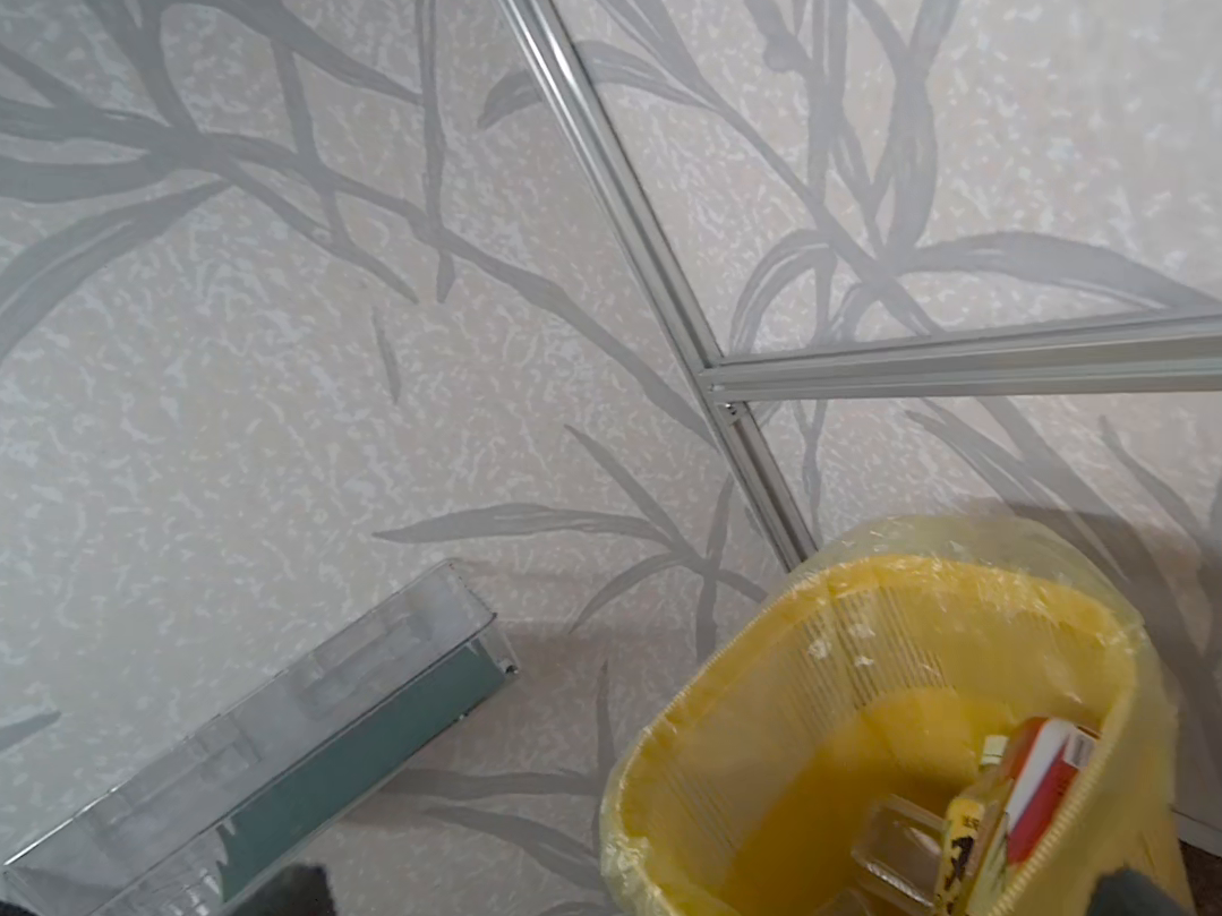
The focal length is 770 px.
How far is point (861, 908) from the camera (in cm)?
49.8
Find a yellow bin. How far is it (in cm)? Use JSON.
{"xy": [902, 653], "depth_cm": 52.0}
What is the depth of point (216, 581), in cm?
58.8
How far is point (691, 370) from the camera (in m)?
0.77
